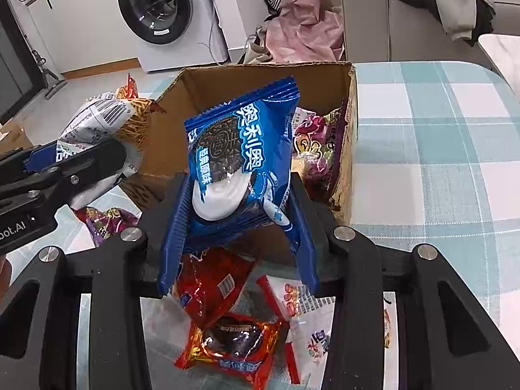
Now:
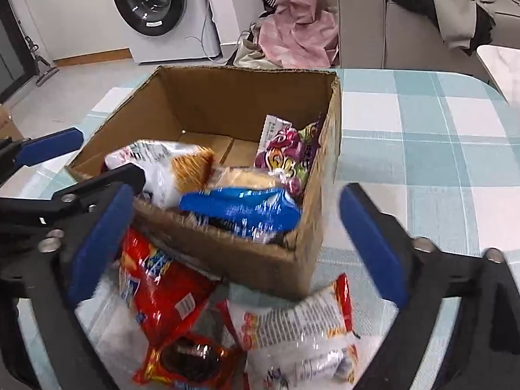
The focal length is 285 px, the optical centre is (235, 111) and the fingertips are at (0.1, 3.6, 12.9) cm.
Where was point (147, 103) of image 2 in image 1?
[174, 104]
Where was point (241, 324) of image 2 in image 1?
[283, 294]
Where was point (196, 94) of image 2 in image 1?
[220, 92]
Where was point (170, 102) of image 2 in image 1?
[194, 101]
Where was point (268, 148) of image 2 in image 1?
[295, 133]
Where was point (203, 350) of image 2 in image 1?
[245, 327]
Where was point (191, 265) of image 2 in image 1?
[229, 248]
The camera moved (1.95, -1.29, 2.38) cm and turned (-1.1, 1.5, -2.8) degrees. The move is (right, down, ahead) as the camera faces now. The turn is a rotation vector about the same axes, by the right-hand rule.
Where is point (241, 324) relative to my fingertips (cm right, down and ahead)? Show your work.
In image 1: (283, 294)
Lens distortion: too large to triangulate
Estimated depth ≈ 14.9 cm
Right of the camera ≈ 0.3 cm
Down from the camera ≈ 14.1 cm
From the fingertips = (right, down, depth) − fingertips = (0.3, 14.1, 14.9) − (0.1, 3.6, 12.9) = (0.2, 10.5, 2.0) cm
Would closing now pinch that exact spot? no
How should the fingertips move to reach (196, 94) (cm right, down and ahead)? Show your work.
In image 1: (220, 92)
Lens distortion: small
Corrected for the turn = (220, 92) rotated by (1.1, -1.5, 2.8) degrees = (214, 86)
Parallax in x = 214 − 196 = 18 px
Pixels from centre = 214 − 235 = -21 px
Depth = (focal length × move right − pixels from centre × move ahead) ÷ parallax = (285 × 1.95 − (-21) × 2.38) ÷ 18 = (555.75 − (-49.98)) ÷ 18 = 605.73 ÷ 18 = 33.7 cm
Right of the camera = (x − centre x) × depth ÷ focal length = (196 − 235) × 33.7 ÷ 285 = -4.6 cm
Down from the camera = (y − centre y) × depth ÷ focal length = (94 − 111) × 33.7 ÷ 285 = -2.0 cm
From the fingertips = (right, down, depth) − fingertips = (-4.6, -2.0, 33.7) − (0.1, 3.6, 12.9) = (-4.7, -5.6, 20.8) cm
Would closing now pinch that exact spot? no
